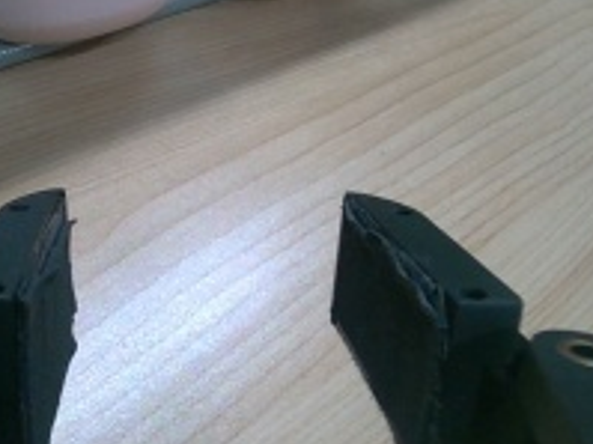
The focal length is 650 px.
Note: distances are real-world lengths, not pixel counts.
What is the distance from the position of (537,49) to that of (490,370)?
297 millimetres

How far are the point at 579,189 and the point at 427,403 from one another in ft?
0.751

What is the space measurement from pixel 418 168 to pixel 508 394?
0.604 feet

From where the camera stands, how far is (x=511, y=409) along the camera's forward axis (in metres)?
0.081

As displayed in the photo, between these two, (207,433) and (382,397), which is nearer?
(382,397)

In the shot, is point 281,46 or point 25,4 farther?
point 281,46

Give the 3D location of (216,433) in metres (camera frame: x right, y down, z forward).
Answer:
(-0.021, 0.055, 0.166)

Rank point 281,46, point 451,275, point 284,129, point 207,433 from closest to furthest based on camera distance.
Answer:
point 451,275
point 207,433
point 284,129
point 281,46

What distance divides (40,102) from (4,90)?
0.013m

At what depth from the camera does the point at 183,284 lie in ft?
0.620

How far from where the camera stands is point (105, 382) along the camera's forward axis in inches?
6.38

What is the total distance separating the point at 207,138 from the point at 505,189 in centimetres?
12.0

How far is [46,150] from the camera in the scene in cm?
19.7

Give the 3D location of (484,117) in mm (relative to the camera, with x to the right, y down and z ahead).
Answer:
(76, -44, 296)

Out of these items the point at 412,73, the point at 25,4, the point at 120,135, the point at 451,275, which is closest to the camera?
the point at 451,275

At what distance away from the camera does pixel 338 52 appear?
0.940 feet

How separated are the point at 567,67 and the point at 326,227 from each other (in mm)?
187

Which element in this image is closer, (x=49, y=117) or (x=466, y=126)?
(x=49, y=117)

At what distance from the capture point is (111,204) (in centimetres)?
19.5

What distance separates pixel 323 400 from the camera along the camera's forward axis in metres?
0.185

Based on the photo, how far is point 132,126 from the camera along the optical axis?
0.218m

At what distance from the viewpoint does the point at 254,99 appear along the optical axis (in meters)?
0.249

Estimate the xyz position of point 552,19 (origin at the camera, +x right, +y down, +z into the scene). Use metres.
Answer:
(0.128, -0.104, 0.372)
